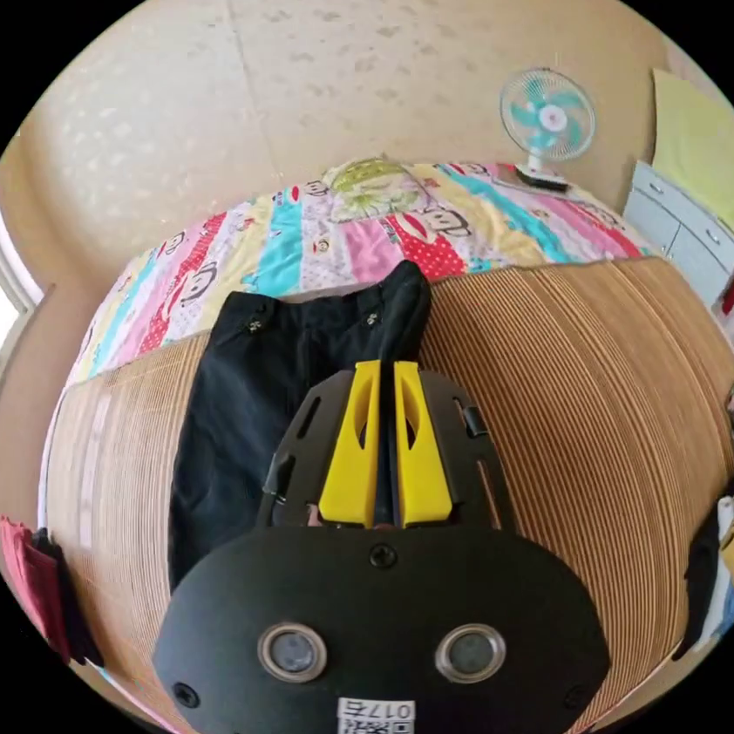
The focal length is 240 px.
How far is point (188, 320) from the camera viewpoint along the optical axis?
48.6cm

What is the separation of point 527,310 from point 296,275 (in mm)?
466

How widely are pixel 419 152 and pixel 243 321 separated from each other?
1028mm

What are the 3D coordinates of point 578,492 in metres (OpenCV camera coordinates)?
(0.257, 0.154, 0.205)

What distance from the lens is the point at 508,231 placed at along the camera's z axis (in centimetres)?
48.8

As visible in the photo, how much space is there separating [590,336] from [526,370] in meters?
0.17

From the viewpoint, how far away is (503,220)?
0.52 m

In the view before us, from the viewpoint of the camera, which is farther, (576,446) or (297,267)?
(297,267)

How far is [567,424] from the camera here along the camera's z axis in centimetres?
25.1

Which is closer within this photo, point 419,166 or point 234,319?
point 234,319

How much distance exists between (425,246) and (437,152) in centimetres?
75.3

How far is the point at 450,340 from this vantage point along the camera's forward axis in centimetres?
34.9

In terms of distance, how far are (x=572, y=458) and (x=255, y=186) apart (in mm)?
1309

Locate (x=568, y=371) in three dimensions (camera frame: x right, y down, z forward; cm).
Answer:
(29.9, 0.7, 28.7)

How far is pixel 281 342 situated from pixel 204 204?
3.440ft

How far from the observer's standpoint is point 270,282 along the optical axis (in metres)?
0.50

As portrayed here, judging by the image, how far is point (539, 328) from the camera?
0.33 m

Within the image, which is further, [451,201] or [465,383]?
[451,201]

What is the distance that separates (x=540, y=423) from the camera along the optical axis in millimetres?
262

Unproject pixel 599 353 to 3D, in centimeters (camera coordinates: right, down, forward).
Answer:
(38.2, -2.3, 29.0)

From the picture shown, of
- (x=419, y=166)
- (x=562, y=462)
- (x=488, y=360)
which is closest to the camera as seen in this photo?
(x=562, y=462)

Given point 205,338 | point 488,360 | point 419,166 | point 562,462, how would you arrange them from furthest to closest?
point 419,166
point 205,338
point 488,360
point 562,462

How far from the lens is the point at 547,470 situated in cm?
23.0
